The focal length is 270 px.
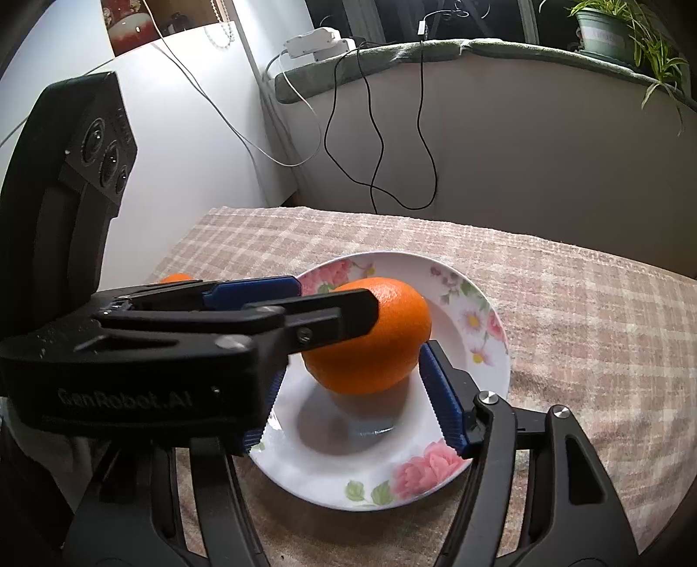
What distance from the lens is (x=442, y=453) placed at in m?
0.108

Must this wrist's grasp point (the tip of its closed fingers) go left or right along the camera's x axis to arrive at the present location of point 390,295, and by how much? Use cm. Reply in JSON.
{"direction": "right", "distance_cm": 2.0}

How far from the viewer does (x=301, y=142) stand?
58.9 cm

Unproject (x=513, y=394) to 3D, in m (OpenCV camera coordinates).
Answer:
(0.104, 0.076, 0.136)

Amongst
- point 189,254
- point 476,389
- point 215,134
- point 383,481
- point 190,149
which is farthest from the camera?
point 215,134

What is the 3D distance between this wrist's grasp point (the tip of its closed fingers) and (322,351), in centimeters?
1.5

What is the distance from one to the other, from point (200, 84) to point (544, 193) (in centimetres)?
72.4

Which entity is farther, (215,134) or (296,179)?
(296,179)

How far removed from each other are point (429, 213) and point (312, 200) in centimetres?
31.6

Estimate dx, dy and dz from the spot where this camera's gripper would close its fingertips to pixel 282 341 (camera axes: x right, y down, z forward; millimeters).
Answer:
(-19, -19, -60)

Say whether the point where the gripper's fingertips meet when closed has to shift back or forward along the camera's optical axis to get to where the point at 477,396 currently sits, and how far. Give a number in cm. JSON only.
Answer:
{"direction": "back", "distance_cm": 5.6}

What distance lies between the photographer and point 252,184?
0.579 metres

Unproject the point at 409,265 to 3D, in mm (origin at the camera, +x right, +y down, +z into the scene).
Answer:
(44, -8, 197)

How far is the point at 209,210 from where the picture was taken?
465 millimetres

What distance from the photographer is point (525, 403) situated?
130mm

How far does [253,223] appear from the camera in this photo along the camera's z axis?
0.371 metres

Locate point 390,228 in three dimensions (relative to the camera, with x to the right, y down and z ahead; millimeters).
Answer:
(43, -51, 285)

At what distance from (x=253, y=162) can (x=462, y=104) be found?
0.470 metres

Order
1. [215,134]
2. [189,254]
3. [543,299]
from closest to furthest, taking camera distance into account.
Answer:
[543,299], [189,254], [215,134]

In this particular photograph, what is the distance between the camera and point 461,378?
0.085 meters

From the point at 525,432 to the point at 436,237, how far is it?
21.8 cm

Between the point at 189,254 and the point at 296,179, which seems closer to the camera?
the point at 189,254

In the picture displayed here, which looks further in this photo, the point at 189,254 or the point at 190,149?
the point at 190,149

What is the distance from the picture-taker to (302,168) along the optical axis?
640 mm

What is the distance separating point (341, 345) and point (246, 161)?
0.567 m

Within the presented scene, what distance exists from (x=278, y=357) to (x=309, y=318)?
2.0 centimetres

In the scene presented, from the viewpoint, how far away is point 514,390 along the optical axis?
138 mm
